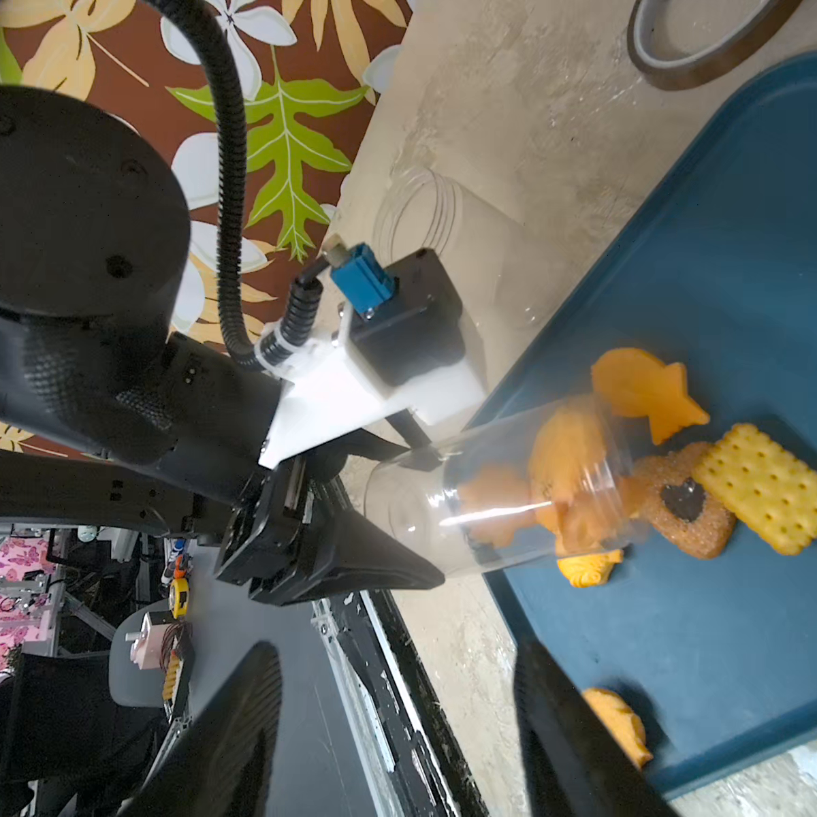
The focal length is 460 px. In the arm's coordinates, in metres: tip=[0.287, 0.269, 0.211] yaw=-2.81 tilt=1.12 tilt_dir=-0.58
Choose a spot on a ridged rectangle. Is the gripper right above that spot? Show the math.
Ridged rectangle: at (771, 489)
Spot straight below the gripper: (731, 618)
Error right in the picture: about 0.029 m
Error up in the picture: about 0.050 m
Picture right, in the arm's axes = (cos(yaw), sin(yaw)) = (cos(-2.81), sin(-2.81)) = (-0.946, -0.326)
Picture up, in the arm's axes = (-sin(yaw), cos(yaw)) = (0.326, -0.946)
Move = error right * picture right + error up * picture up = 0.029 * (-0.946, -0.326) + 0.050 * (0.326, -0.946) = (-0.011, -0.057) m
Goal = tip + move = (0.287, 0.269) + (-0.011, -0.057) = (0.276, 0.212) m
Distance to move = sqrt((-0.011)^2 + (-0.057)^2) = 0.058 m
Lined up (within 0.02 m)? 0.058 >= 0.02, so no
